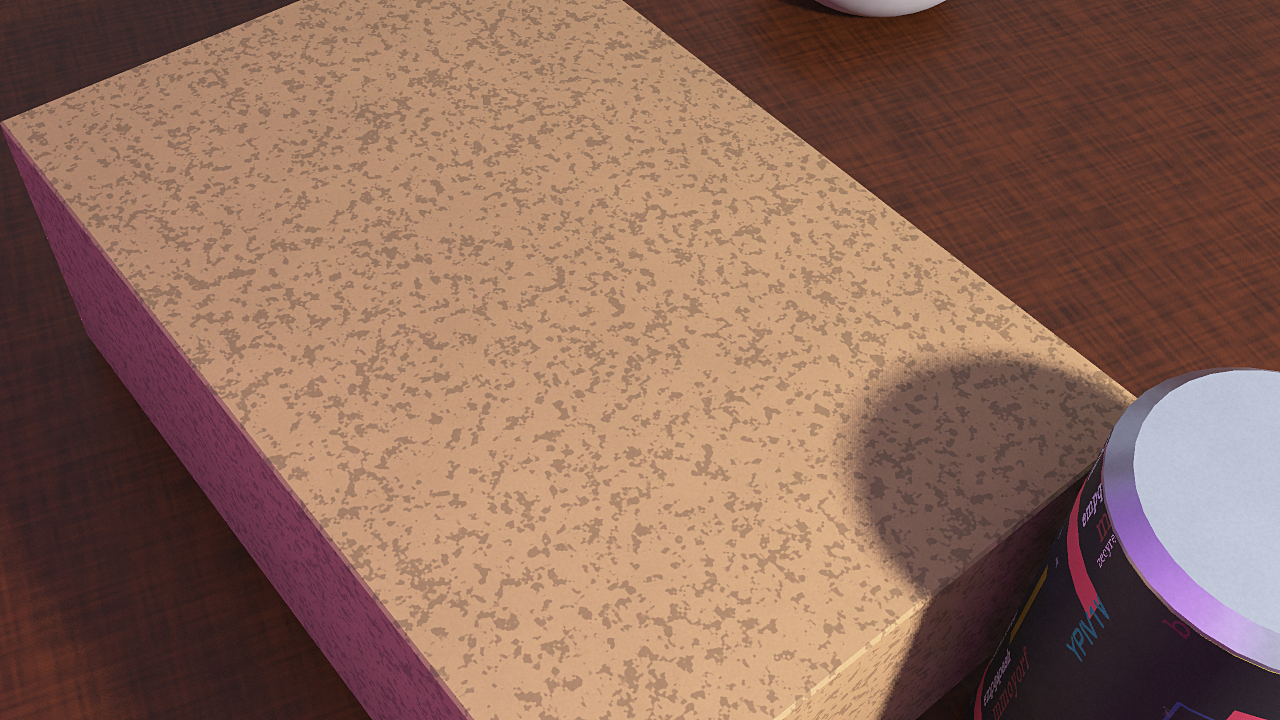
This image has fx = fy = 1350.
The point at (330, 656) sits 334 mm from the camera.
Seen from the camera, the point at (392, 541) lies at a depth of 267 mm.
Ranking the point at (34, 97) and the point at (300, 478) by depth, the farther comes out as the point at (34, 97).
The distance from the point at (300, 478) to the point at (2, 180) is 235 mm.
